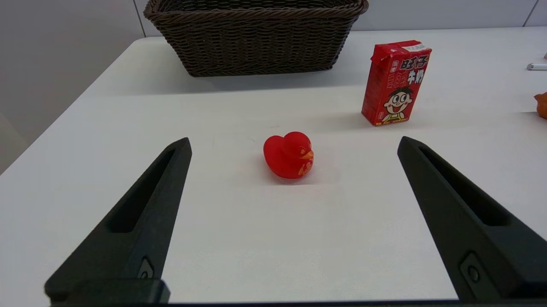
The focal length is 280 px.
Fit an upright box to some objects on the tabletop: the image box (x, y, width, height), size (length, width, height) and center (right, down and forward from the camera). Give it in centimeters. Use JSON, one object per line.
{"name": "red rubber duck", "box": [263, 132, 51, 47], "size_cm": [4.9, 3.2, 3.7], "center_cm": [1.2, 0.6, 25.4]}

